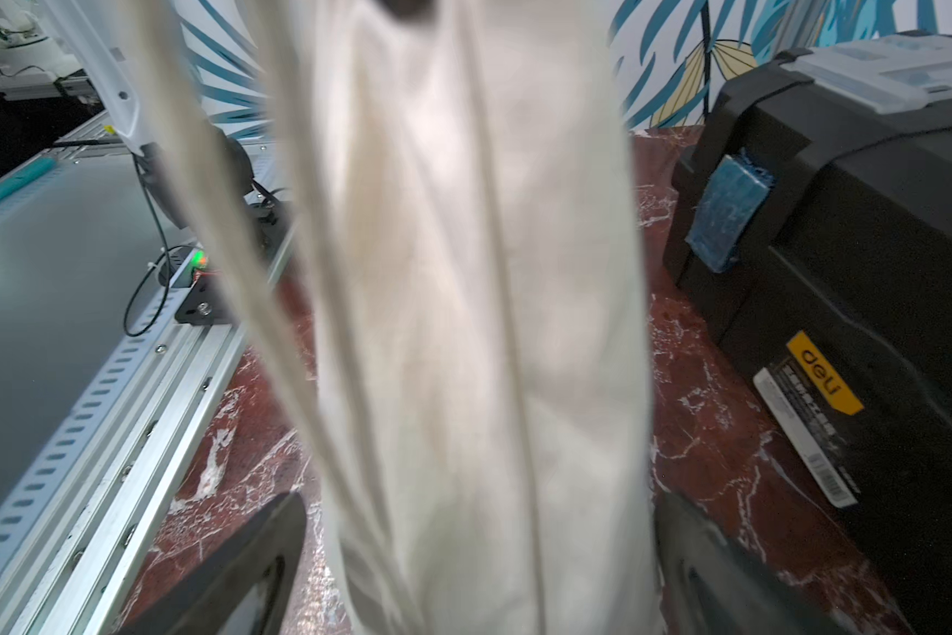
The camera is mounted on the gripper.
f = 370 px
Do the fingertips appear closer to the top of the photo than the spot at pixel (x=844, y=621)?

Yes

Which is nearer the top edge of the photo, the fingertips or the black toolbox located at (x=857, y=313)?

The black toolbox located at (x=857, y=313)

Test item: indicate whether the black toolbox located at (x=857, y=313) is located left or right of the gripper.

Right

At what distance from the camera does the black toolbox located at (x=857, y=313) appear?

20.0 centimetres

